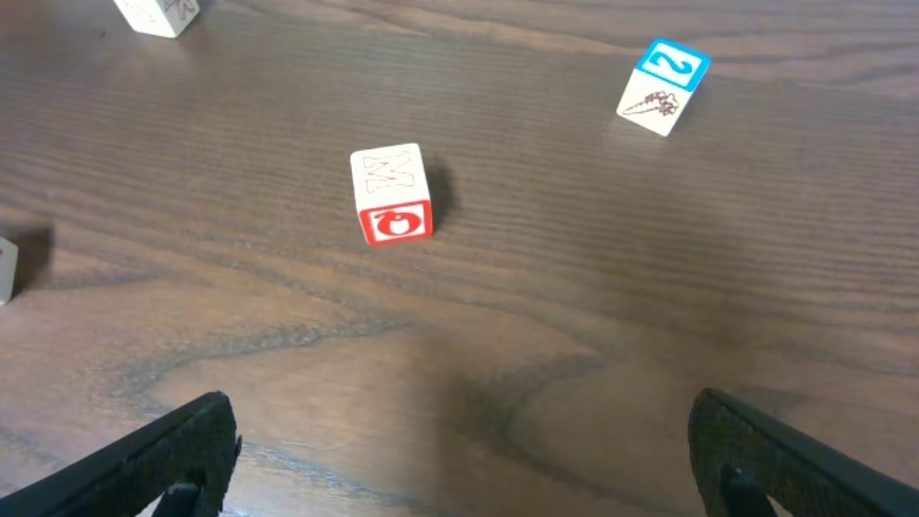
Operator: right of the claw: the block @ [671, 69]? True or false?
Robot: true
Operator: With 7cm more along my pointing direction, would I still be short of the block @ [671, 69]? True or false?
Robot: true
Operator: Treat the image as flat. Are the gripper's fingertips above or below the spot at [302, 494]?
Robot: above
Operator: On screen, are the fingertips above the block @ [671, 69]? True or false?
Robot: false
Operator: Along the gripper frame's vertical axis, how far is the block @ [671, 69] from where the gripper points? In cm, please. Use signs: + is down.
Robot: -6.1
